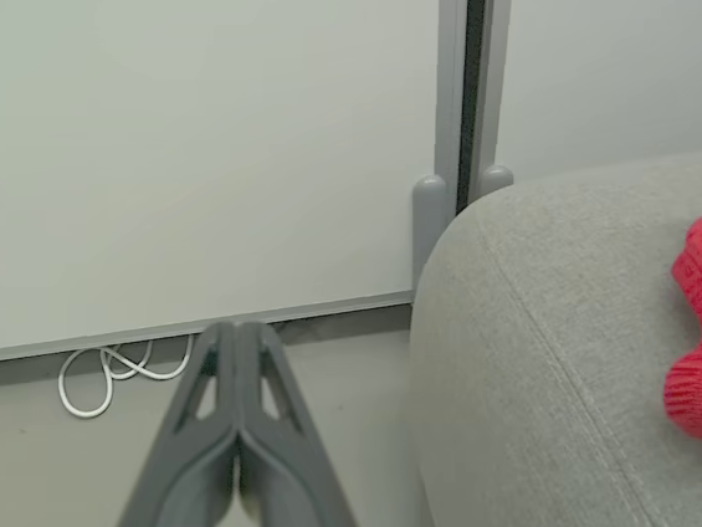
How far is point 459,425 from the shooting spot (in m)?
0.396

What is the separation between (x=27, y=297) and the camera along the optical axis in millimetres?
741

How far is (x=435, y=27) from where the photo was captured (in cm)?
68.5

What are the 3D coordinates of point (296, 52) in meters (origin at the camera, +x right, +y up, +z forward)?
(-0.060, 0.224, 0.665)

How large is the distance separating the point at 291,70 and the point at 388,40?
0.107 metres

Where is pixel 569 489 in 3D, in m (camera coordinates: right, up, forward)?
(0.095, -0.099, 0.278)

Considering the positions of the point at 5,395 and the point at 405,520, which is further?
the point at 5,395

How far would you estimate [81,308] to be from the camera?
0.764 m

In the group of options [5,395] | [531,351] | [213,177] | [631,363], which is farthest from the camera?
[5,395]

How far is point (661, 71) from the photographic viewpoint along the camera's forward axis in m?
0.759

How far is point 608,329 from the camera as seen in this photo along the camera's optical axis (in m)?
0.325

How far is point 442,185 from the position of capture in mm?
774

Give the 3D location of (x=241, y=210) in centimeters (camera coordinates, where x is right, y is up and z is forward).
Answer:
(-13.5, 6.5, 74.2)

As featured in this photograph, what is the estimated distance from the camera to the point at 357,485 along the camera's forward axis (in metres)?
0.667

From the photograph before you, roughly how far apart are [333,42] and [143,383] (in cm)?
51.0

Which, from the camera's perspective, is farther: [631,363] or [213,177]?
[213,177]

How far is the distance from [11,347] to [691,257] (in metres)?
0.787

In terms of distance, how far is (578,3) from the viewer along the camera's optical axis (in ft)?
2.305

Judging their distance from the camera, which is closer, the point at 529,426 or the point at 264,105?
the point at 529,426

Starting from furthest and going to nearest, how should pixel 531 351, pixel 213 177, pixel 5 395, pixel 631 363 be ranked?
pixel 5 395
pixel 213 177
pixel 531 351
pixel 631 363

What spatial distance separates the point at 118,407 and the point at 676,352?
68.6 centimetres

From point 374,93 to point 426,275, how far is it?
0.268 m

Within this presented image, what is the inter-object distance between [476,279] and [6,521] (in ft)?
1.921
